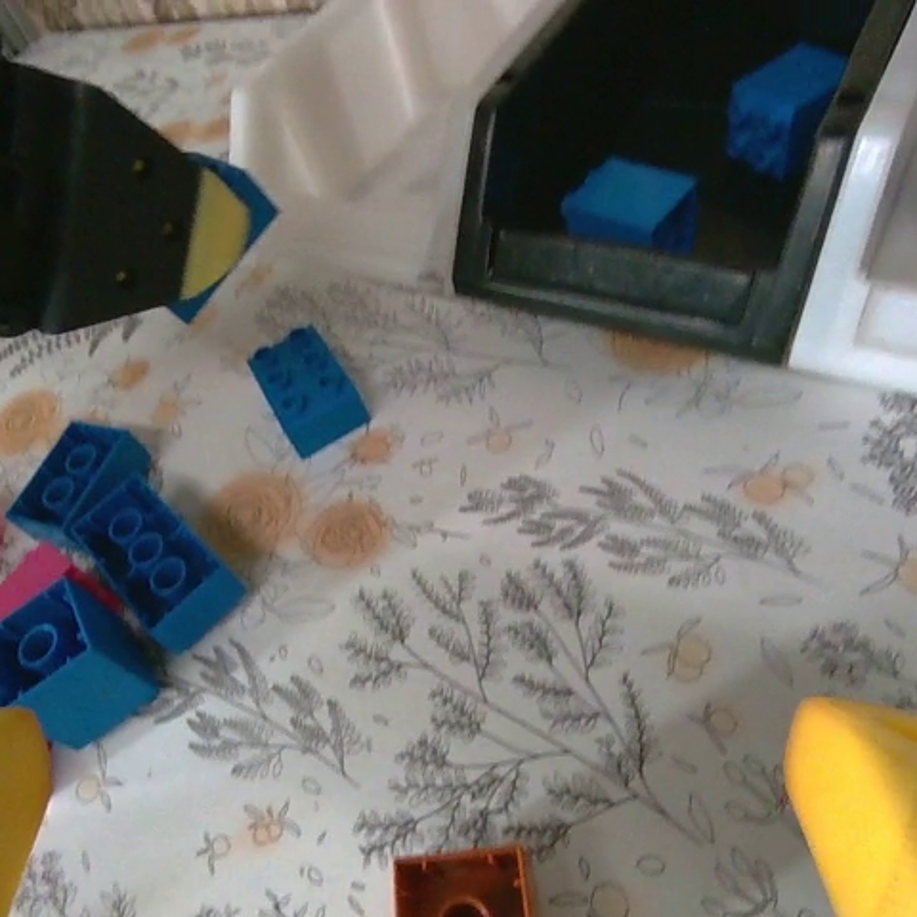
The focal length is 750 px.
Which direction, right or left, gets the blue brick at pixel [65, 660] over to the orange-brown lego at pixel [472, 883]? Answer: Right.
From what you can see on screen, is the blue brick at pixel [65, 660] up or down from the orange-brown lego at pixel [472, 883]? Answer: Up.
